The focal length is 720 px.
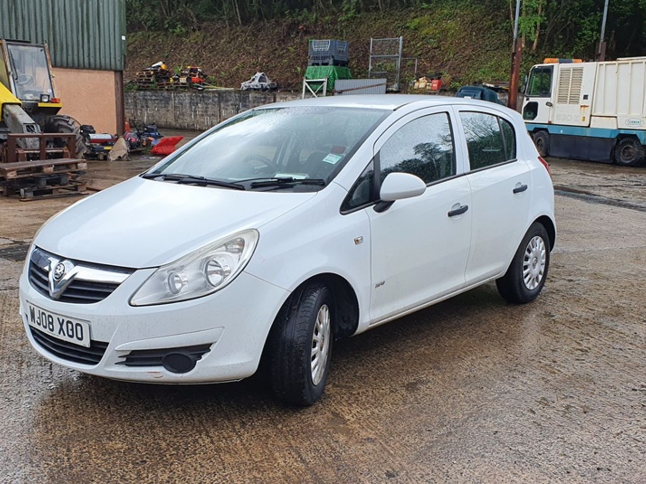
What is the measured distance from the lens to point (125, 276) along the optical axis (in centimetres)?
311

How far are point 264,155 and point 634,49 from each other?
222cm

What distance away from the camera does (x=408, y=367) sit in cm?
421

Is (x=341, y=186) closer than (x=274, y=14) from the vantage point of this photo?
Yes

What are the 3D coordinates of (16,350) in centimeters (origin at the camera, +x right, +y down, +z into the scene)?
(-185, 65, 426)

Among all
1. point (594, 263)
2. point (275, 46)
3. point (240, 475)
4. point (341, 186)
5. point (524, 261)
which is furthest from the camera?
point (275, 46)

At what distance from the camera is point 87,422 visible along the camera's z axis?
11.0 feet

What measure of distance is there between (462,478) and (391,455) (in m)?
0.33

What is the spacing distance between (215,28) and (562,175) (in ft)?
94.9

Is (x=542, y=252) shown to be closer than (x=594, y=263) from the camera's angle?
Yes

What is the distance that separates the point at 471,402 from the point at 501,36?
27.4ft

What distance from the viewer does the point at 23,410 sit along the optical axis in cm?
344

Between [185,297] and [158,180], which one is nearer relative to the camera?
[185,297]

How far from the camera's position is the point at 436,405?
3.70m

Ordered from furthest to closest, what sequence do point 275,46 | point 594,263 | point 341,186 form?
point 275,46 > point 594,263 > point 341,186

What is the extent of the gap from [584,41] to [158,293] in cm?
308

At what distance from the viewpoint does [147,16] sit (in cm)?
4344

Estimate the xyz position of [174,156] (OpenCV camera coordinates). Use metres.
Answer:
(-0.95, -0.54, 4.62)

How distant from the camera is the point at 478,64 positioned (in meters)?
18.7

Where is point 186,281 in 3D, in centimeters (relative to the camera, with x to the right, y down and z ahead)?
(-60, 17, 313)

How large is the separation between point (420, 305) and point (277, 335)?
1246 millimetres

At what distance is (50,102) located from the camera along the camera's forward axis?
1405cm

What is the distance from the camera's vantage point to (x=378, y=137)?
408 centimetres
